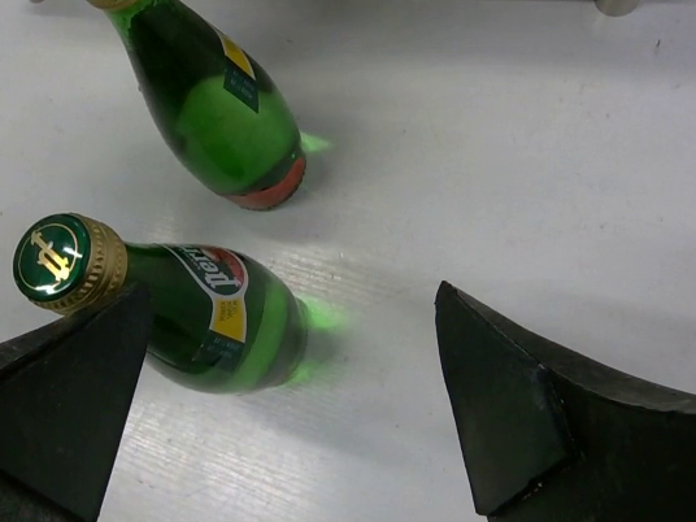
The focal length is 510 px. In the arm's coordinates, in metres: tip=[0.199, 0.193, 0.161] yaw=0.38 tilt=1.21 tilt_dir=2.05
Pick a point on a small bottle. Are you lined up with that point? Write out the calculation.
Small bottle: at (227, 329)
Spot straight below the gripper: (370, 349)
Gap right in the image ~ -0.038 m
Gap up in the image ~ -0.002 m
Image right, in the arm's axes = (cos(yaw), sin(yaw)) = (cos(0.38), sin(0.38)) = (0.929, 0.371)
Image up, in the arm's axes = (-sin(yaw), cos(yaw)) = (-0.371, 0.929)
Move = gap right * image right + gap up * image up = -0.038 * (0.929, 0.371) + (-0.002) * (-0.371, 0.929) = (-0.035, -0.016) m
Goal = tip + move = (0.199, 0.193) + (-0.035, -0.016) = (0.164, 0.177) m
Distance to move = sqrt((-0.035)**2 + (-0.016)**2) = 0.038 m
Lined up (within 0.02 m)? 0.038 >= 0.02, so no
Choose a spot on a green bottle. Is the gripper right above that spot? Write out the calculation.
Green bottle: at (222, 114)
Spot straight below the gripper: (370, 349)
Gap right in the image ~ -0.048 m
Gap up in the image ~ 0.096 m
Image right, in the arm's axes = (cos(yaw), sin(yaw)) = (cos(0.38), sin(0.38)) = (0.929, 0.371)
Image up, in the arm's axes = (-sin(yaw), cos(yaw)) = (-0.371, 0.929)
Move = gap right * image right + gap up * image up = -0.048 * (0.929, 0.371) + 0.096 * (-0.371, 0.929) = (-0.080, 0.071) m
Goal = tip + move = (0.199, 0.193) + (-0.080, 0.071) = (0.119, 0.264) m
Distance to move = sqrt((-0.080)**2 + 0.071**2) = 0.107 m
Lined up (within 0.02 m)? 0.107 >= 0.02, so no
